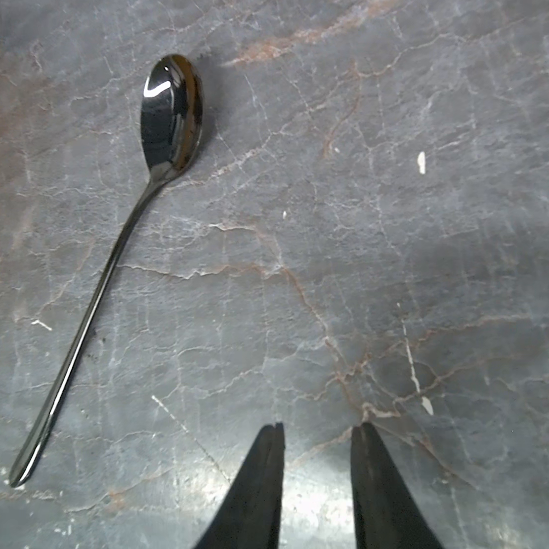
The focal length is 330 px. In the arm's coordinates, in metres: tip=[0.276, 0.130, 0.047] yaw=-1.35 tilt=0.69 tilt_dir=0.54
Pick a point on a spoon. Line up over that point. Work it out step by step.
Spoon: at (173, 107)
Where the gripper would land: (345, 406)
Offset right in the image: about -0.074 m
Offset up in the image: about 0.120 m
Image right, in the arm's axes = (cos(yaw), sin(yaw)) = (cos(-1.35), sin(-1.35)) = (0.219, -0.976)
Image up, in the arm's axes = (-sin(yaw), cos(yaw)) = (0.976, 0.219)
Move = offset right * image right + offset up * image up = -0.074 * (0.219, -0.976) + 0.120 * (0.976, 0.219) = (0.101, 0.099) m
New position = tip + move = (0.276, 0.130) + (0.101, 0.099) = (0.377, 0.229) m
Length of the move = sqrt(0.101^2 + 0.099^2) = 0.141 m
Lined up already (within 0.02 m)? 0.141 >= 0.02, so no
